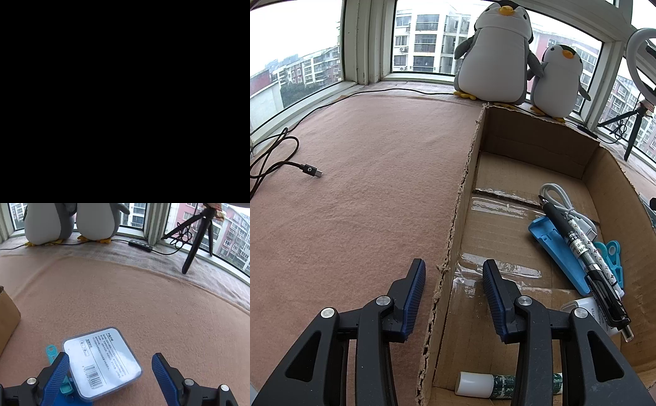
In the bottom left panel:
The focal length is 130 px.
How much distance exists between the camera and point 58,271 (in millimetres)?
253

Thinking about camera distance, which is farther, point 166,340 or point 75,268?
point 75,268

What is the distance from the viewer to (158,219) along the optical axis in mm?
319

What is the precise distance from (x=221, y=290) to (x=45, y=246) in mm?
524

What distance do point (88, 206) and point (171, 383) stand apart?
1.255ft

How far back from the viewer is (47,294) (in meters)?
0.210

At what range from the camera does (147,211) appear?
336mm

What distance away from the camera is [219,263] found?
0.374 m

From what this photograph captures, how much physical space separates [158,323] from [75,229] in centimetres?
42.2

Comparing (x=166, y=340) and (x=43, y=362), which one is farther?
(x=166, y=340)

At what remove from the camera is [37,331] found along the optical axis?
0.162m

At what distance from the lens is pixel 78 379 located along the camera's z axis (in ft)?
0.334

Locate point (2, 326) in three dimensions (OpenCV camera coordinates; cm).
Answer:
(-16.4, 2.4, 12.4)

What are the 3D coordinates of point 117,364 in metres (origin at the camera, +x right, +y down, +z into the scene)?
(-0.007, 0.059, 0.123)

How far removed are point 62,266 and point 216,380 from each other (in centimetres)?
36.0

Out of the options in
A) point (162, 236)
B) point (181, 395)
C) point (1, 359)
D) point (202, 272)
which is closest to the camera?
point (181, 395)

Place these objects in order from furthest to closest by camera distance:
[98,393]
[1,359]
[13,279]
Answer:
1. [13,279]
2. [1,359]
3. [98,393]

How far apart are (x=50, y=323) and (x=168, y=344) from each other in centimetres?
17.5

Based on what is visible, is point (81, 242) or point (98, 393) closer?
point (98, 393)

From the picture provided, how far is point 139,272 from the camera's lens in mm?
275

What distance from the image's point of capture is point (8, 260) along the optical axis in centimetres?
28.9

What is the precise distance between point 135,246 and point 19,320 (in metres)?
0.334

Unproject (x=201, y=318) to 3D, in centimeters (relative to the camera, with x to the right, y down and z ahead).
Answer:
(14.1, 2.1, 21.6)
